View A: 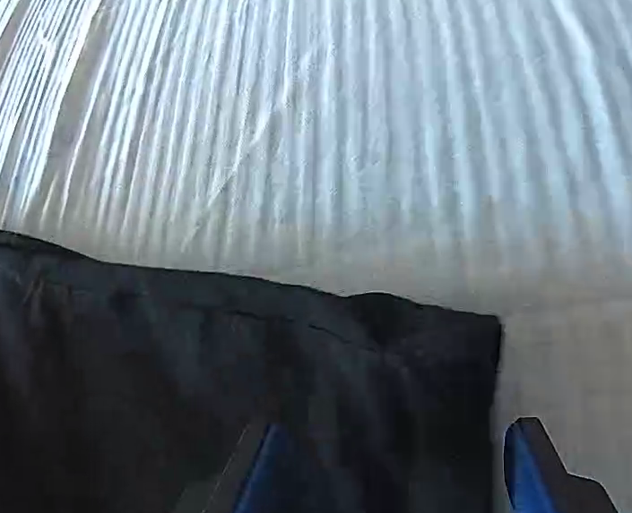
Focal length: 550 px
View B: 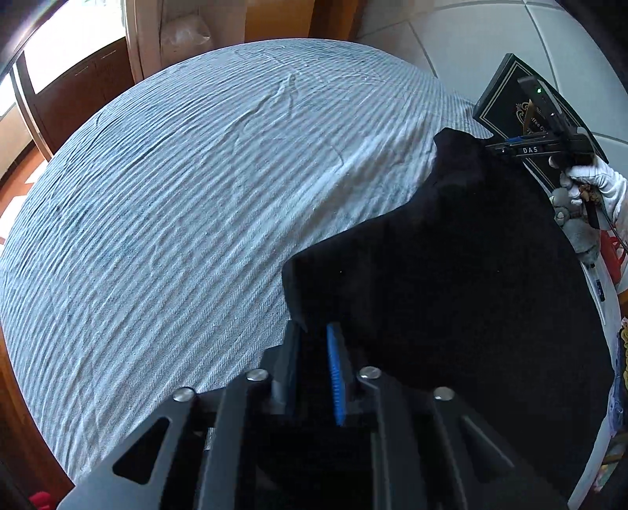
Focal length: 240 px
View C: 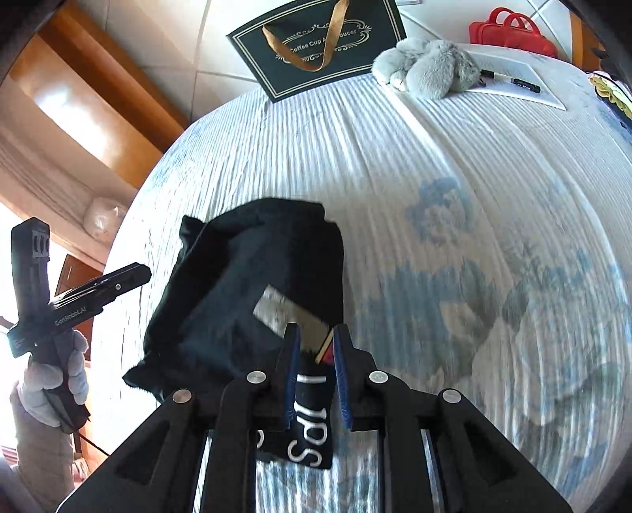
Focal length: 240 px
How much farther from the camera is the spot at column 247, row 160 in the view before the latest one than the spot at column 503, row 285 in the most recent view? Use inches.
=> 1.4 inches
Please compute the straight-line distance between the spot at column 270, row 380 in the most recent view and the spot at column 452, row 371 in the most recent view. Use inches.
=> 5.0 inches
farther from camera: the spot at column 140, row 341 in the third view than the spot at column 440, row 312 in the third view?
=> Yep
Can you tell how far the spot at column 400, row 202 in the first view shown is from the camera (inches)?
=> 6.0 inches
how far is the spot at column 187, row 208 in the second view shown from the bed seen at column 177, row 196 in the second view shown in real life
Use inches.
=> 0.6 inches
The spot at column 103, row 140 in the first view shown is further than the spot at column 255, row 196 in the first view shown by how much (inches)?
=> 2.1 inches
